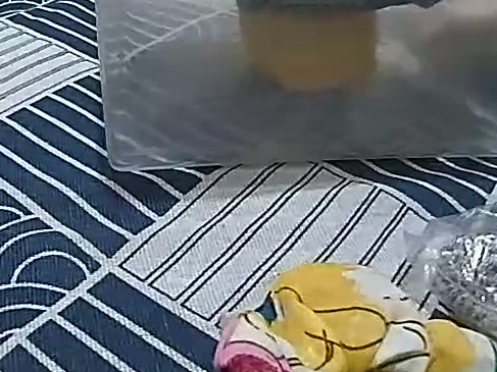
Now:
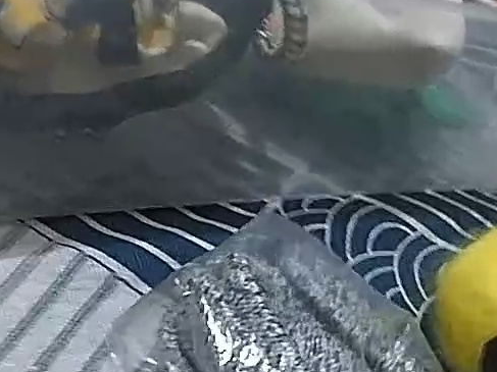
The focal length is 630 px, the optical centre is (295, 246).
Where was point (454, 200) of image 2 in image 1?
out of view
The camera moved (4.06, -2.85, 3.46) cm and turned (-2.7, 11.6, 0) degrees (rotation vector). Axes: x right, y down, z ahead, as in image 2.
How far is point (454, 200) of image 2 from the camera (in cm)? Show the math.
Same point in image 1: out of view, so can't triangulate
Depth by eye ≈ 22.1 cm
